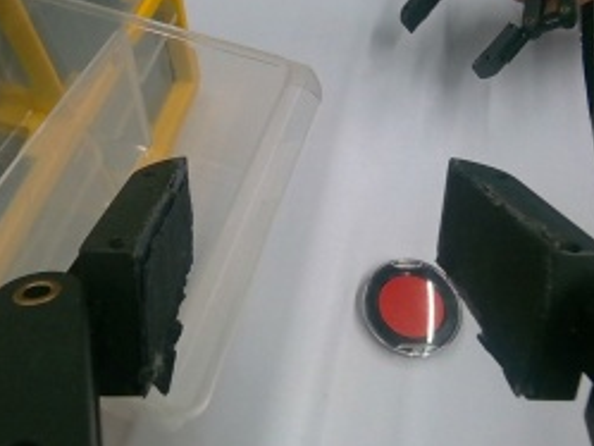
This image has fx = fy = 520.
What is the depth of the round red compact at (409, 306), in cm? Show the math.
Physical size ≈ 5.8 cm
Edges: (382, 268), (439, 348)
Apparent size = √((439 - 382)² + (348 - 268)²) = 98 px
Depth = focal length · physical size / apparent size = 520 · 5.8 / 98 = 30.8 cm
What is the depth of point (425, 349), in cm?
31.1
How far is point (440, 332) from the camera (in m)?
0.316
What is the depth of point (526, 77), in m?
0.442
